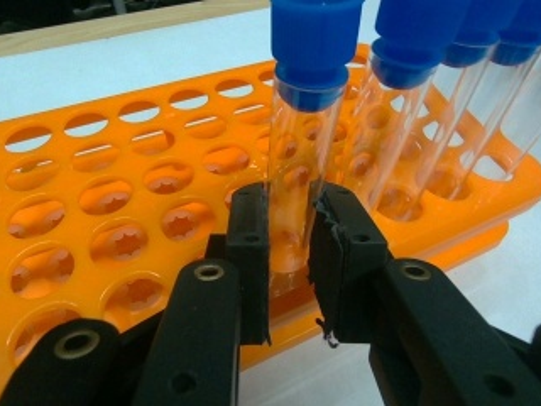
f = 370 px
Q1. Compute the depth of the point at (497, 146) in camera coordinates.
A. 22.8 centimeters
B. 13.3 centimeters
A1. B. 13.3 centimeters

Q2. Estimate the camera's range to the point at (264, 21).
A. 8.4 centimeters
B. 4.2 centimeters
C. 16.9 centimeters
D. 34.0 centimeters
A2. D. 34.0 centimeters

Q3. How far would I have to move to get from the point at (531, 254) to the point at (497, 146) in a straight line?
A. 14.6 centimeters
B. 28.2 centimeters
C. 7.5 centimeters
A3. C. 7.5 centimeters

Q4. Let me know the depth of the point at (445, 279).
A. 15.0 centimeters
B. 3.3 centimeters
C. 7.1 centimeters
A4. C. 7.1 centimeters

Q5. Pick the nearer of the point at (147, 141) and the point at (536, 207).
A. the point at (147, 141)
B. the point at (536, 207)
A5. A. the point at (147, 141)

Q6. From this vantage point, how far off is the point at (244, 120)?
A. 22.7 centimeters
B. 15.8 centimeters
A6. B. 15.8 centimeters

